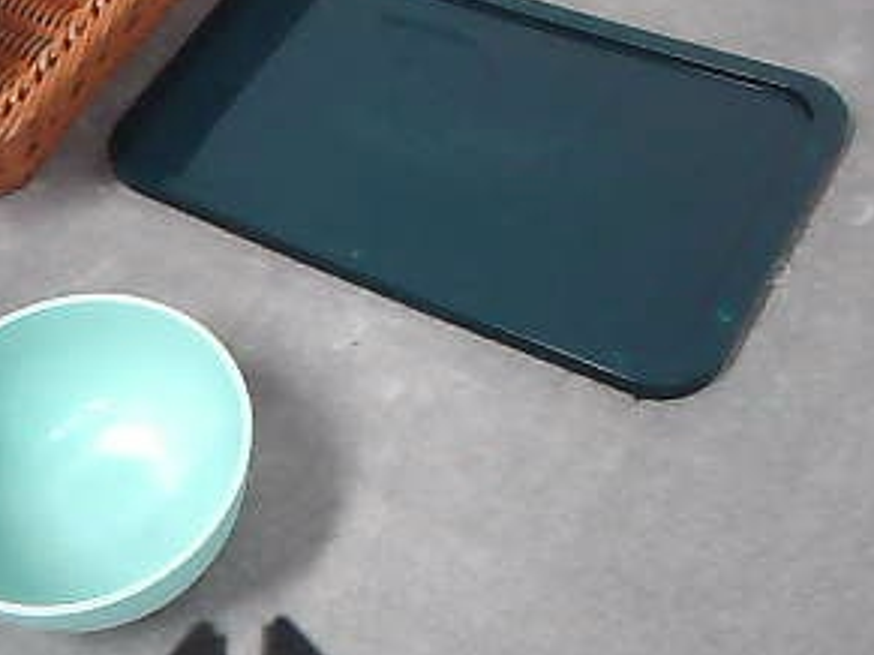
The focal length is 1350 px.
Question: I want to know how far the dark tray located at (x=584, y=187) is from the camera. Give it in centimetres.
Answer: 53.3 centimetres

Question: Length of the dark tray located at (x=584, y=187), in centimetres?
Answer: 26.8 centimetres

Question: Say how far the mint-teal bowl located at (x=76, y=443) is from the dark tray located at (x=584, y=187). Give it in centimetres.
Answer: 22.2 centimetres

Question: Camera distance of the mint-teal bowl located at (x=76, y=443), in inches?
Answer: 19.2 inches

